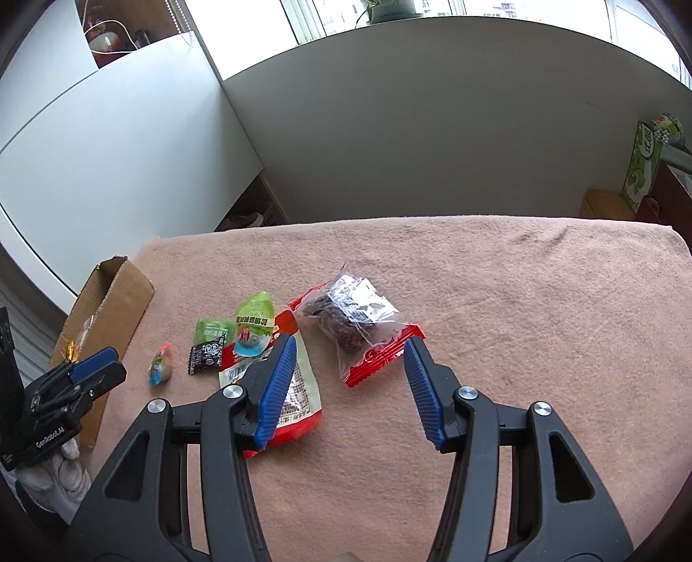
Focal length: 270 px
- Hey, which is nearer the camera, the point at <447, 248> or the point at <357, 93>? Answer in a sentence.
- It looks like the point at <447, 248> is nearer.
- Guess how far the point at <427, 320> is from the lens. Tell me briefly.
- Close to 16.9 centimetres.
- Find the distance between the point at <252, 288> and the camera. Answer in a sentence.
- I'd estimate 23.9 centimetres.
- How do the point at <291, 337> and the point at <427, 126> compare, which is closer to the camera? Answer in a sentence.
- The point at <291, 337> is nearer the lens.
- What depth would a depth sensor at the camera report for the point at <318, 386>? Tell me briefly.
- Close to 15.3 centimetres.
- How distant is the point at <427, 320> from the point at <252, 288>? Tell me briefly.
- approx 15.8 centimetres
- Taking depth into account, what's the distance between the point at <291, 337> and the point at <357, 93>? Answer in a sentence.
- It comes to 60.6 centimetres.
